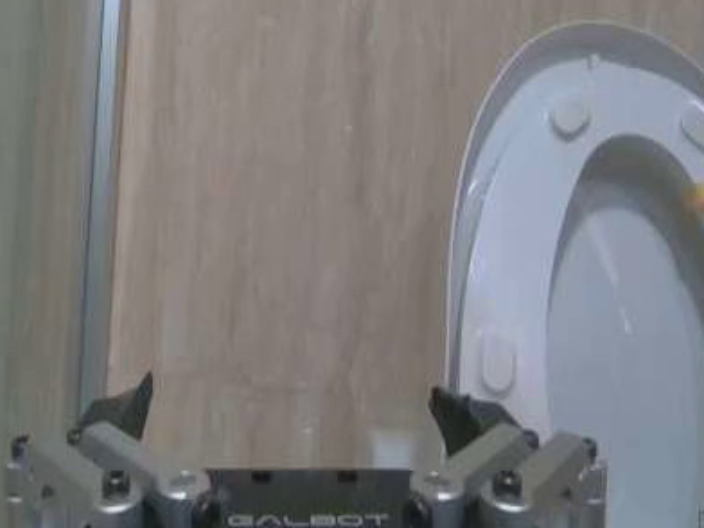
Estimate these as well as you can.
[INFO] point (x=428, y=349)–point (x=149, y=79) distance (inches): 20
[INFO] d(point (x=220, y=300), point (x=440, y=227)) (inches): 13
[INFO] point (x=532, y=35) depth estimate (inches): 35
[INFO] point (x=90, y=221) vs point (x=428, y=349) farther: point (x=428, y=349)
[INFO] camera depth of point (x=440, y=227) (inches): 35
[INFO] depth at point (x=343, y=329) (inches): 34
[INFO] sensor-to-point (x=149, y=79) distance (inches): 31
[INFO] point (x=220, y=300) camera distance (inches): 33
